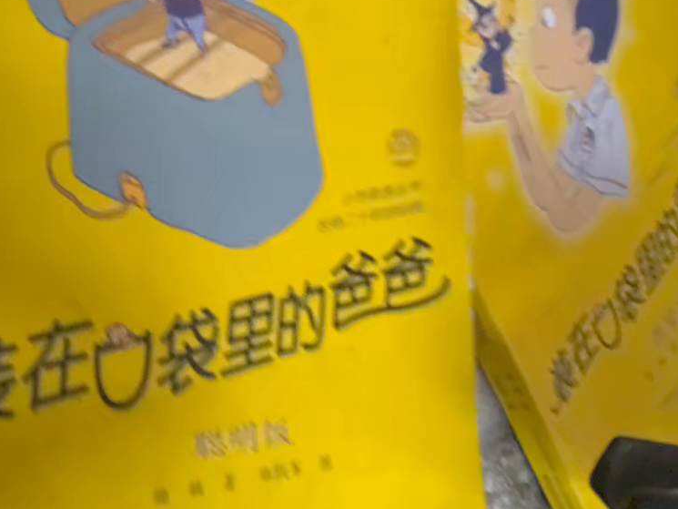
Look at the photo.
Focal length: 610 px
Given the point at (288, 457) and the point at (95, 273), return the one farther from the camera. the point at (288, 457)
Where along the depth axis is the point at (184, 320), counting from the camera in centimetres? 12.9cm
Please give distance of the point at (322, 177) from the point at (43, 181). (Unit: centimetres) 6.7cm
